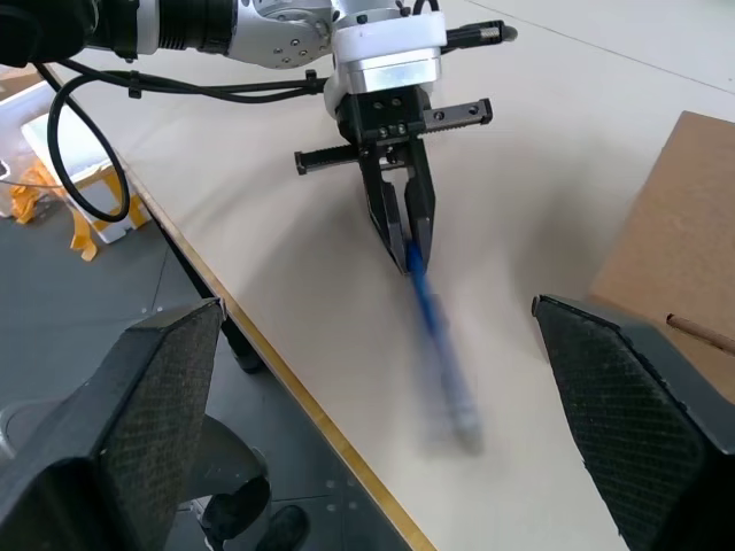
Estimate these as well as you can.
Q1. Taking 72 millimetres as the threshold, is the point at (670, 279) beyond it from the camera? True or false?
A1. true

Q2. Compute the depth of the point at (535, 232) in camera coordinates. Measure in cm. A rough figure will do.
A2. 27 centimetres

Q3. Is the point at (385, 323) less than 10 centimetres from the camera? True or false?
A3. false

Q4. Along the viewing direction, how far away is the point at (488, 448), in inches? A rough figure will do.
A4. 8 inches

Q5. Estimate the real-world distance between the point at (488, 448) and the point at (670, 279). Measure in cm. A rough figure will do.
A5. 10 centimetres

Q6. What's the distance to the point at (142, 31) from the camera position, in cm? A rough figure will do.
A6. 25 centimetres

